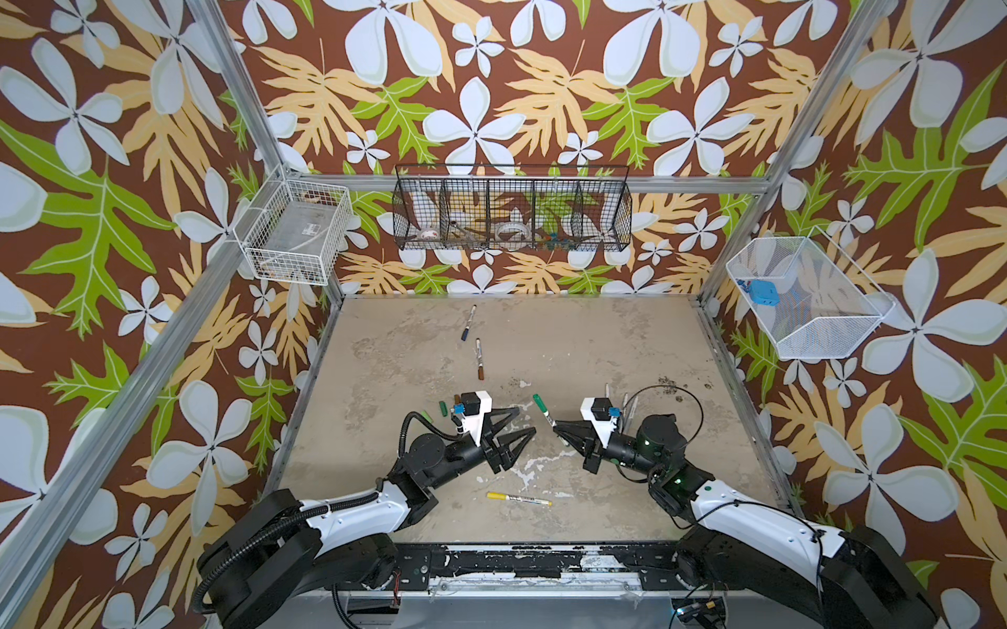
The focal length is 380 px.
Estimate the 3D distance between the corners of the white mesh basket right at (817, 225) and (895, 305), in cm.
24.7
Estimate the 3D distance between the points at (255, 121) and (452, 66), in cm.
43.9
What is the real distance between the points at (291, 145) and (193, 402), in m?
0.603
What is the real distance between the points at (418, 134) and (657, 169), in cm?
57.5
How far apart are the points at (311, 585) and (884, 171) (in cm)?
113.3
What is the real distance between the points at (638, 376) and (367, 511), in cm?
76.8
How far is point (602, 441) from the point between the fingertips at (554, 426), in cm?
10.7
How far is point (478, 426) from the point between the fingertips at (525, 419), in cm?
11.0
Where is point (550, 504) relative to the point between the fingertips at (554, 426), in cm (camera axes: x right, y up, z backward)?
0.2, -18.7, -7.6
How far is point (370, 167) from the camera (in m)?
0.928
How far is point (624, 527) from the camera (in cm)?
80.9
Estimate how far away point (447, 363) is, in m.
1.072
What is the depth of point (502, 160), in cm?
90.9
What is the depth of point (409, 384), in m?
1.027
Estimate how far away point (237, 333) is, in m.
0.797
